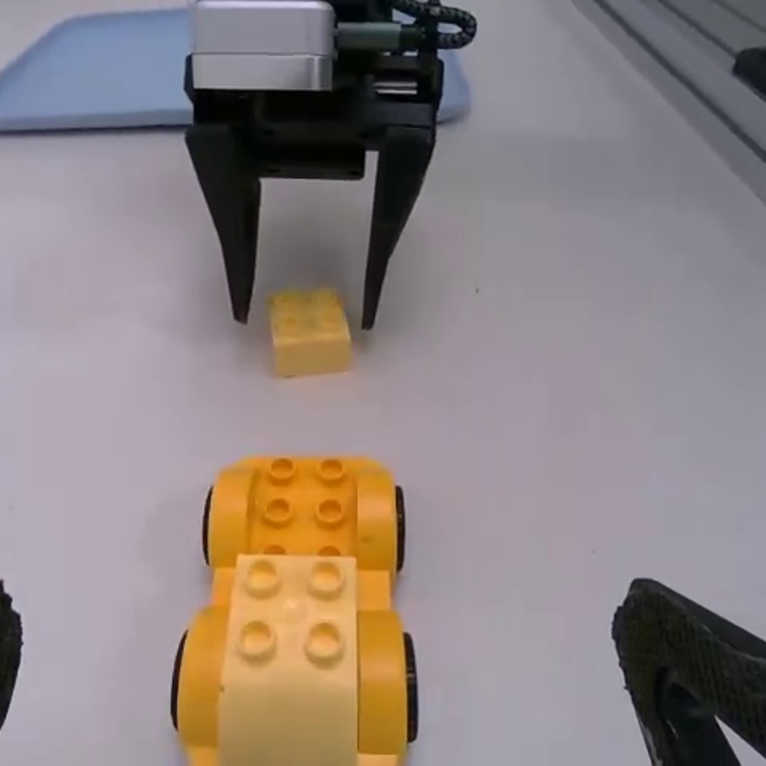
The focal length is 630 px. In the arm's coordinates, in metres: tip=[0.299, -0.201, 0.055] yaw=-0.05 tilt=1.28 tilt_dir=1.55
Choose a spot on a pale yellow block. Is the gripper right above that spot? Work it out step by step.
Pale yellow block: pixel (291, 655)
Where the gripper would land: (339, 747)
Offset right in the image ≈ -0.010 m
Offset up in the image ≈ 0.018 m
Image right, in the arm's axes = (cos(yaw), sin(yaw)) = (cos(-0.05), sin(-0.05)) = (0.999, -0.050)
Image up, in the arm's axes = (-sin(yaw), cos(yaw)) = (0.050, 0.999)
Move = offset right * image right + offset up * image up = -0.010 * (0.999, -0.050) + 0.018 * (0.050, 0.999) = (-0.009, 0.018) m
Goal = tip + move = (0.299, -0.201) + (-0.009, 0.018) = (0.290, -0.183) m
Length of the move = sqrt((-0.009)^2 + 0.018^2) = 0.02012 m
Lined up (within 0.02 m)? 0.02012 >= 0.02, so no
